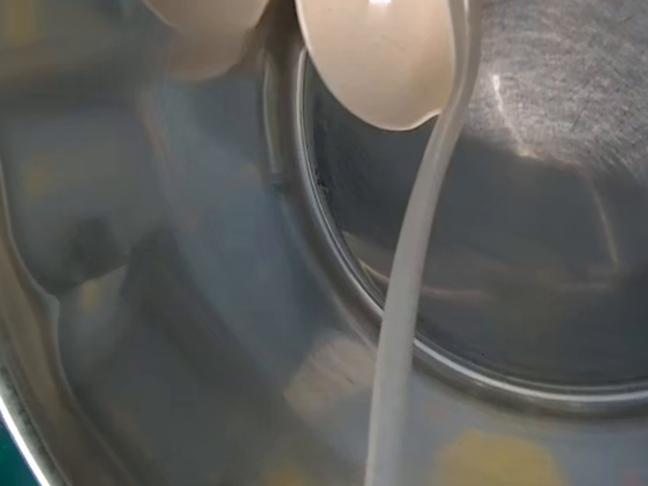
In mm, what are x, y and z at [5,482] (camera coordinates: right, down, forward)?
(-232, 165, 448)

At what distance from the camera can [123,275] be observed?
0.176 meters

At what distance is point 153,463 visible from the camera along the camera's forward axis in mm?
166

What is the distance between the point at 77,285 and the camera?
16.3 cm

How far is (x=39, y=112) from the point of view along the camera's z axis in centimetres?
14.9

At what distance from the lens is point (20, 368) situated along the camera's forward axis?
0.143 meters

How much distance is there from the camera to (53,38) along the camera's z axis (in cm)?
14.7

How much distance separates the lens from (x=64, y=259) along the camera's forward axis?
0.525 feet

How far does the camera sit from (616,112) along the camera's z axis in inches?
8.73

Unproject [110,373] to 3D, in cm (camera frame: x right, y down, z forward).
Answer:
(-5.8, 3.4, 16.7)

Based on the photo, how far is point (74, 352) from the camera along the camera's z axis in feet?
0.521

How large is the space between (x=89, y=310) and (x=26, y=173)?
0.038 meters

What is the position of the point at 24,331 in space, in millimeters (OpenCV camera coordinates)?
(-71, 20, 146)
